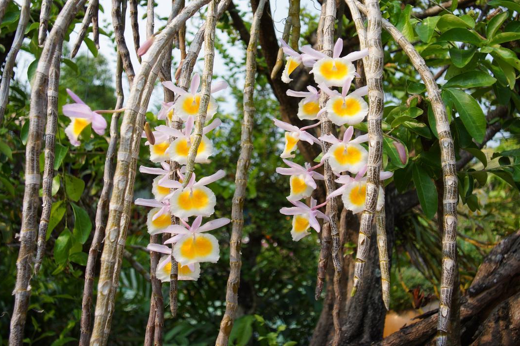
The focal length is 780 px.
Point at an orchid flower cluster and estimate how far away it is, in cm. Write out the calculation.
Position in the image: (182, 191)
Edges: (180, 279), (195, 74)
Size in the image = √((195 − 180)² + (279 − 74)²) = 206 px
Real size ≈ 18.6 cm
Depth = focal length × real size ÷ size in the image = 780 × 18.6 ÷ 206 = 70.4 cm
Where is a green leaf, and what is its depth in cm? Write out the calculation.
Position in the image: (469, 113)
Edges: (453, 87), (483, 139)
Size in the image = √((483 − 453)² + (139 − 87)²) = 60 px
Real size ≈ 6.4 cm
Depth = focal length × real size ÷ size in the image = 780 × 6.4 ÷ 60 = 83.2 cm
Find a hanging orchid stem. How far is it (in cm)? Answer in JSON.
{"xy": [244, 162], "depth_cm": 72.9}
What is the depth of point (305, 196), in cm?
76.1
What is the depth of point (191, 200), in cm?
67.5
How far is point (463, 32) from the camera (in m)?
0.925
